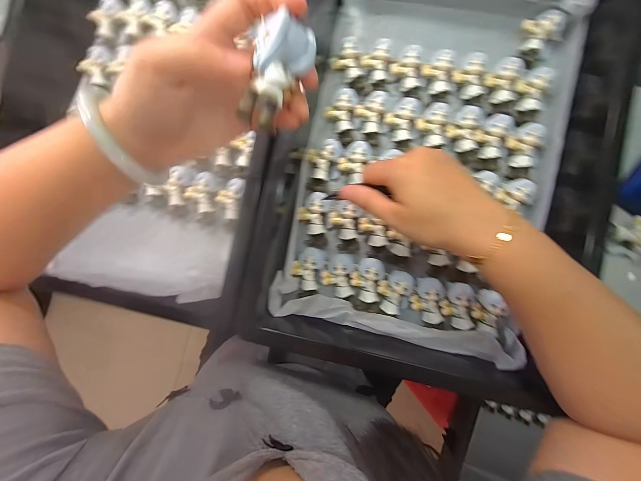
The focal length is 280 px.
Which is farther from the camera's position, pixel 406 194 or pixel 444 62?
pixel 444 62

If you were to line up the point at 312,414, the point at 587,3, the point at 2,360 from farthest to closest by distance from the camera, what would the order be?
the point at 587,3, the point at 312,414, the point at 2,360

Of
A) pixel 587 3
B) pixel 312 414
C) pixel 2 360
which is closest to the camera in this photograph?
pixel 2 360

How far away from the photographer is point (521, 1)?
31.1 centimetres

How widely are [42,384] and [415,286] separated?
12.72 inches

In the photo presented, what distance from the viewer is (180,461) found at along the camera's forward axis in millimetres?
183

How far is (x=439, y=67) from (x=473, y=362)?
0.33m

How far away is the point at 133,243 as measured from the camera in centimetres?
35.6

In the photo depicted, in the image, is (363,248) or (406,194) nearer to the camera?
(406,194)

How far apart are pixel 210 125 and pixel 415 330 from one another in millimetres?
263

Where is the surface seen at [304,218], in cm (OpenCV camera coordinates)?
(-1.8, -2.7, 32.3)

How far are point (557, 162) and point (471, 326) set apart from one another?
0.20 meters

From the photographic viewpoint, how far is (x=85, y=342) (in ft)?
3.69

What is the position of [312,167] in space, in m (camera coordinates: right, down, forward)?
(-0.010, -0.087, 0.332)

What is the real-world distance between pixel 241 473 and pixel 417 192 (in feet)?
0.73

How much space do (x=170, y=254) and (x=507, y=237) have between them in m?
0.36

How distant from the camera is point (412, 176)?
0.649ft

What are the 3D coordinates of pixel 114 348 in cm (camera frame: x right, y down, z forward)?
(-89.0, 46.7, 119.3)

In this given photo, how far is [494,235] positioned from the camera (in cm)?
18.3

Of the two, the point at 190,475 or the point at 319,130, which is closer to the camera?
the point at 190,475

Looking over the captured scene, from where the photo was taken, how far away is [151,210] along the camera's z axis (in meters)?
0.36

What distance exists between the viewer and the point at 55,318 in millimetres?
1052

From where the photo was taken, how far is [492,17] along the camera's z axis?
32.7 centimetres
